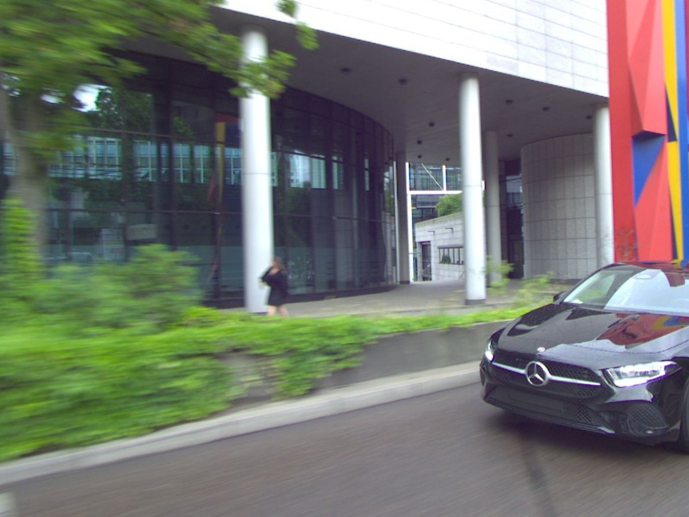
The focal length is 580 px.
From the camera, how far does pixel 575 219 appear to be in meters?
28.7

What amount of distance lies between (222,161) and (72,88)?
10.4 metres

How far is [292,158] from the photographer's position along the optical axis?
766 inches

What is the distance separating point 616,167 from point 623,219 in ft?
4.20

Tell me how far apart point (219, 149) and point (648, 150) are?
11648mm

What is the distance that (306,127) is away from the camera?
19997 millimetres

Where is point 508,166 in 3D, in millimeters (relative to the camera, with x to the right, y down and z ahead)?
(10776, -5765, 37240)

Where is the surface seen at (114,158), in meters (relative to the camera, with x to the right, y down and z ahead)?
(-5.95, -2.51, 15.48)

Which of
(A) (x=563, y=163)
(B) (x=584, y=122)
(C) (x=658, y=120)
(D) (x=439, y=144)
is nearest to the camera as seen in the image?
(C) (x=658, y=120)

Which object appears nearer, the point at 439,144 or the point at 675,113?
the point at 675,113

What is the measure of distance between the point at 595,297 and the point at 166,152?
43.5 feet

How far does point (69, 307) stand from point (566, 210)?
27.3m

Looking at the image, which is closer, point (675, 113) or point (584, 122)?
point (675, 113)

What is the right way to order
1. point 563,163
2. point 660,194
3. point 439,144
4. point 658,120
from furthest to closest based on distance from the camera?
point 439,144
point 563,163
point 660,194
point 658,120

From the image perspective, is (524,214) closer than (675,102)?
No

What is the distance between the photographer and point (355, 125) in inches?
889

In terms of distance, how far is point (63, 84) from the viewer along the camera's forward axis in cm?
680

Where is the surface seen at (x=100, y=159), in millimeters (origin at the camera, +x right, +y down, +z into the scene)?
(-6199, -2451, 15267)

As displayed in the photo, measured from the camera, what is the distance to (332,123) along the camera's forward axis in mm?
21221

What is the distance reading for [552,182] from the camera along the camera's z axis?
2945 centimetres

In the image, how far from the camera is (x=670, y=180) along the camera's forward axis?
1487 centimetres

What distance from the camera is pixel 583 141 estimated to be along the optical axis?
93.0 ft

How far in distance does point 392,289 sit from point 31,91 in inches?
791
